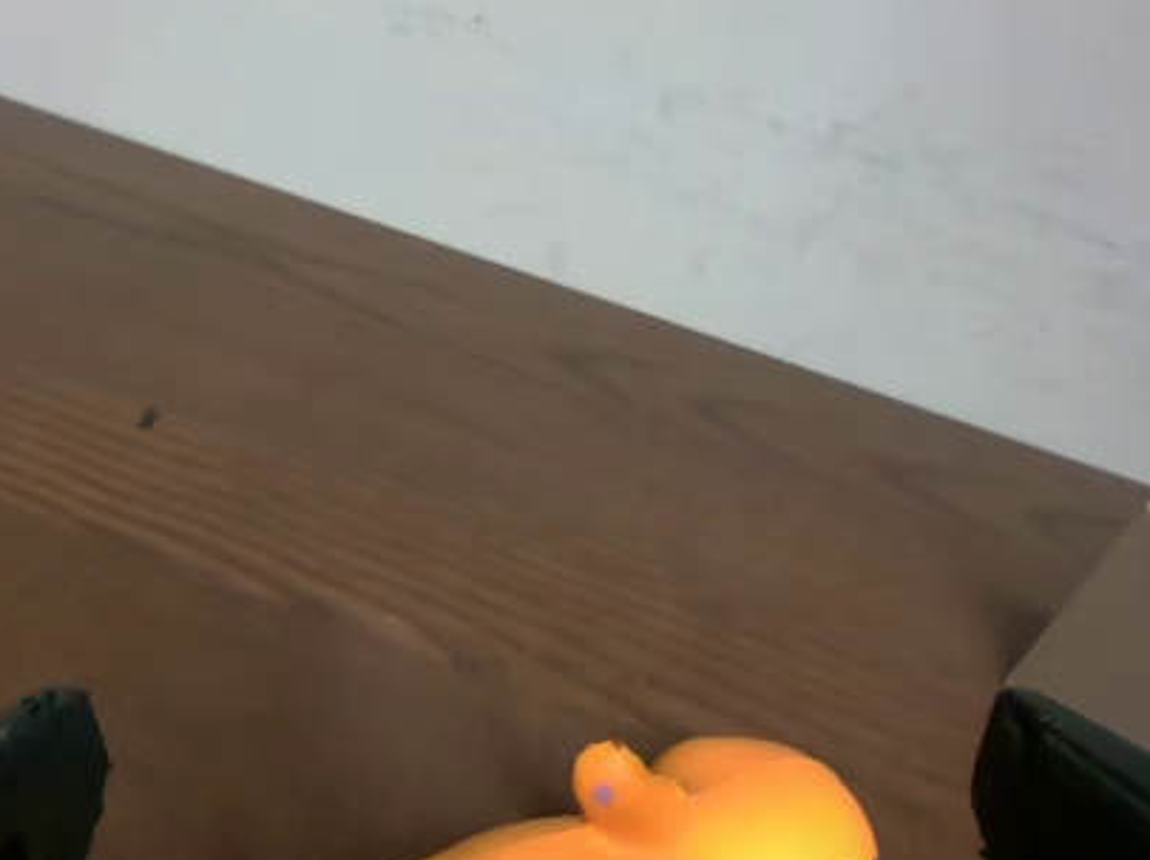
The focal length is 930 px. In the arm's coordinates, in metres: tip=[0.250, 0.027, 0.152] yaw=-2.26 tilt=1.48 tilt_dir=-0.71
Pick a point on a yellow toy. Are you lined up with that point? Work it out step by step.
Yellow toy: pixel (728, 838)
Spot straight below the gripper: below the picture
Offset right in the picture ≈ 0.078 m
Offset up in the picture ≈ 0.066 m
Picture right, in the arm's axes = (cos(yaw), sin(yaw)) = (cos(-2.26), sin(-2.26)) = (-0.636, -0.772)
Picture up, in the arm's axes = (-sin(yaw), cos(yaw)) = (0.772, -0.636)
Move = offset right × picture right + offset up × picture up = 0.078 × (-0.636, -0.772) + 0.066 × (0.772, -0.636) = (0.001, -0.102) m
Target = tip + move = (0.250, 0.027) + (0.001, -0.102) = (0.251, -0.075) m
Length of the move = √(0.001² + (-0.102)²) = 0.102 m
Lined up (within 0.02 m)? 0.102 ≥ 0.02, so no
